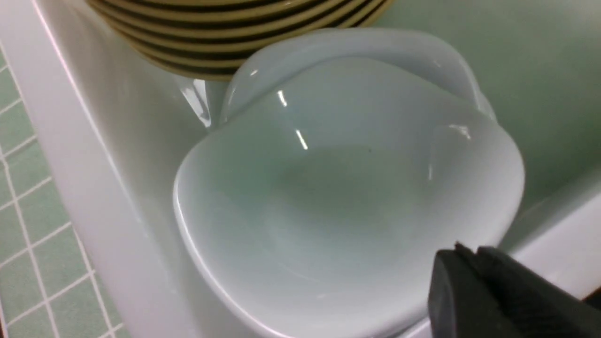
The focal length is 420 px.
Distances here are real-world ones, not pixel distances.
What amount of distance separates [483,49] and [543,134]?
71 millimetres

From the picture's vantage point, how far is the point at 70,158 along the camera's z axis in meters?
0.202

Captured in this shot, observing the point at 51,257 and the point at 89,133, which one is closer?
the point at 89,133

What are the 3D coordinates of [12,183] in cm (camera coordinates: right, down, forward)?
(-22.6, 0.5, 32.6)

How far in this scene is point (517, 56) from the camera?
288 mm

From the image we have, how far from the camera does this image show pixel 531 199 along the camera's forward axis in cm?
26.0

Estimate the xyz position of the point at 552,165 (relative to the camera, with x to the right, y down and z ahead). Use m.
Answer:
(0.149, -0.007, 0.263)

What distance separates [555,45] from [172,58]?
24.6 cm

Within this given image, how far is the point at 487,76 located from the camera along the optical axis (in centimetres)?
28.8

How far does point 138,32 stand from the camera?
0.734 ft

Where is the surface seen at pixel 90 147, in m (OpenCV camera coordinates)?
(-0.103, -0.014, 0.202)

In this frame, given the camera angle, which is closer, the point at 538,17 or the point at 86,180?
the point at 86,180

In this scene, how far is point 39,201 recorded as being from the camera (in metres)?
0.315

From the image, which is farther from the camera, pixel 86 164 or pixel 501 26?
pixel 501 26

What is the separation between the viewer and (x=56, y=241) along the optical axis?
11.92 inches

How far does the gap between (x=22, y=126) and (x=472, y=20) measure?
0.354m

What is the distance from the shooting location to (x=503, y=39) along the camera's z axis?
0.966ft

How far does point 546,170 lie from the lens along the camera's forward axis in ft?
0.863

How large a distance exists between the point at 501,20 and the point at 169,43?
225 mm

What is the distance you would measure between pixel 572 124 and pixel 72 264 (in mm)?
342

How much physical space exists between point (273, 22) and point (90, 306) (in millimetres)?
218
